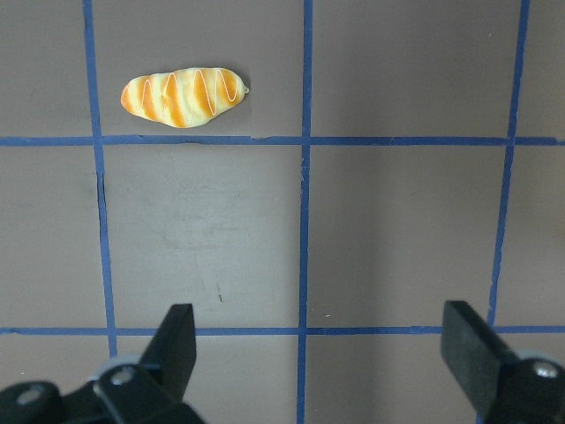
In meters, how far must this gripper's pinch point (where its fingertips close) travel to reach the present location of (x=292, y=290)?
0.363

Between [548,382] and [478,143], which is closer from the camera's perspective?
[548,382]

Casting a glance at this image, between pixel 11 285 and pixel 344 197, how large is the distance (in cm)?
42.5

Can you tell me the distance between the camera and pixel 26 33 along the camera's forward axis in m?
0.452

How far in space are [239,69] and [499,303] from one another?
43.0 centimetres

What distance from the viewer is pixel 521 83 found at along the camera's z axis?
0.472m

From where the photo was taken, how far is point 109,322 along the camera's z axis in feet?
1.711

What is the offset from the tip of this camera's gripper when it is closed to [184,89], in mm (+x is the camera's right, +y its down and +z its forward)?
(-122, -165, 273)

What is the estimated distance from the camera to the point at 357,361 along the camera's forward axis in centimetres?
53.8

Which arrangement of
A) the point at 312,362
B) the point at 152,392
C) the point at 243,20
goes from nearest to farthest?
the point at 152,392 < the point at 243,20 < the point at 312,362

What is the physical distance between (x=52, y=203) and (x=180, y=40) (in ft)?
0.802

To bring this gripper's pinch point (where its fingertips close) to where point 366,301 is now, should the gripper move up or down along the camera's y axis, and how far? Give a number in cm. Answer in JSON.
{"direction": "down", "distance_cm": 7.6}

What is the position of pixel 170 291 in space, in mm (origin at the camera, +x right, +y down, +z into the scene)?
(-149, 101, 515)

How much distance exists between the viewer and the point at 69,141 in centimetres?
47.6

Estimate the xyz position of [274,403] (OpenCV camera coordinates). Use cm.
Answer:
(-2.0, 25.6, 54.8)

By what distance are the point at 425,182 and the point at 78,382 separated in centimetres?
51.0

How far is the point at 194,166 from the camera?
485 mm

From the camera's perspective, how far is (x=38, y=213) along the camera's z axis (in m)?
0.492

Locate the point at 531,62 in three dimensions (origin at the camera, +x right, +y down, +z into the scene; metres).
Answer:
(0.275, -0.169, 0.467)

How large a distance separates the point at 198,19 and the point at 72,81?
6.21 inches

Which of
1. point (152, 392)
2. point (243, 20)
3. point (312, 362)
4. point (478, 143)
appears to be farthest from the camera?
point (312, 362)

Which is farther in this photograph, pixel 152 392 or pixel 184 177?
pixel 184 177

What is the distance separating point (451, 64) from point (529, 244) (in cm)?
24.1

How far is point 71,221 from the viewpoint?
1.624ft

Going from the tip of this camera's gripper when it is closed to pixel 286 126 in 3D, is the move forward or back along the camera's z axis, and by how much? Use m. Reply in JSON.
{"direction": "forward", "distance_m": 0.318}

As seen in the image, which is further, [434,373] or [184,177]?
[434,373]

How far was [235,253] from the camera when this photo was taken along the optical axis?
0.507m
